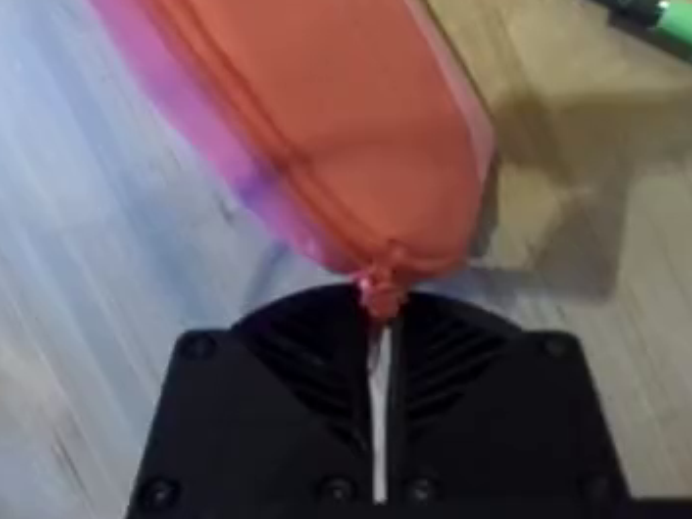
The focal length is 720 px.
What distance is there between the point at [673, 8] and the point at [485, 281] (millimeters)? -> 103
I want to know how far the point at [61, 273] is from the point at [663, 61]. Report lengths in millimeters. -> 240
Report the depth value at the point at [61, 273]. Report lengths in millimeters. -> 301
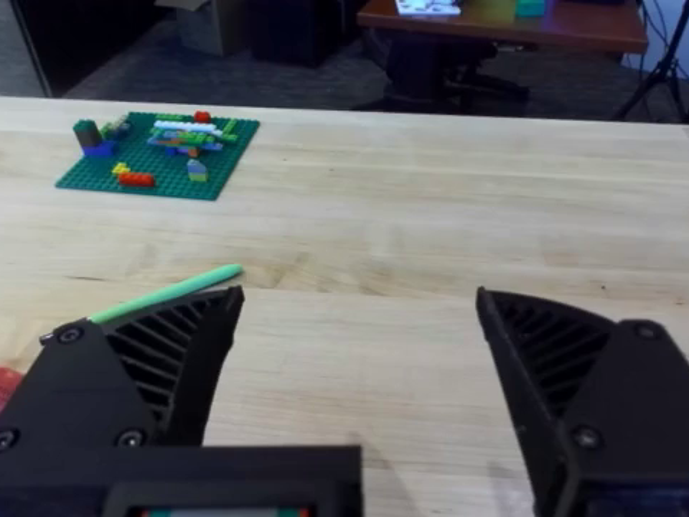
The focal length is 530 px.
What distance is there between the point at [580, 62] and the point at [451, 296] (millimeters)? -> 3219
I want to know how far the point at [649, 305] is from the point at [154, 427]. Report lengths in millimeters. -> 391
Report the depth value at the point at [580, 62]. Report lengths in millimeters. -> 3081
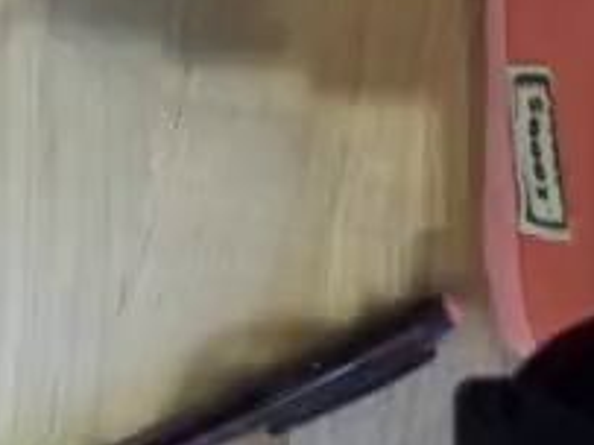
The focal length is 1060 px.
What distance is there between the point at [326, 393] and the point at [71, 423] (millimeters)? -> 67
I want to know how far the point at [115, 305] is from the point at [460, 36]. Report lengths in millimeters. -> 110
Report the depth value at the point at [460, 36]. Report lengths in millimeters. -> 263
